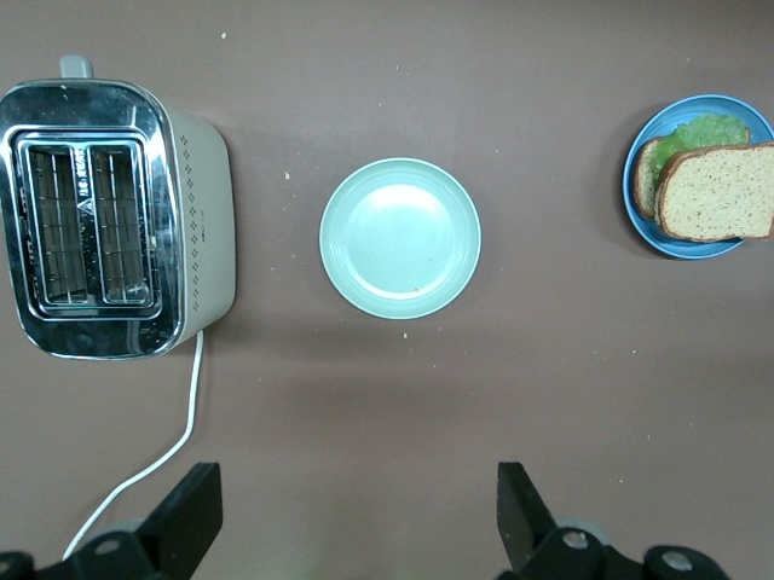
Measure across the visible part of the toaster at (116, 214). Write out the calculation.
True size ≈ 24.4 cm
Edges: (111, 79), (123, 358)
Apparent size = sqrt((123 - 111)^2 + (358 - 79)^2) = 279 px
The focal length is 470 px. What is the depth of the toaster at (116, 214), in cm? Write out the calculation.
Depth = focal length * true size / apparent size = 470 * 24.4 / 279 = 41.1 cm
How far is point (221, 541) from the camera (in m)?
0.67
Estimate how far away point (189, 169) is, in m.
0.44
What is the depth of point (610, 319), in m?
0.62
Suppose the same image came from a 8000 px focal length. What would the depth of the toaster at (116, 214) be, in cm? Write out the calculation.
Depth = focal length * true size / apparent size = 8000 * 24.4 / 279 = 699.6 cm
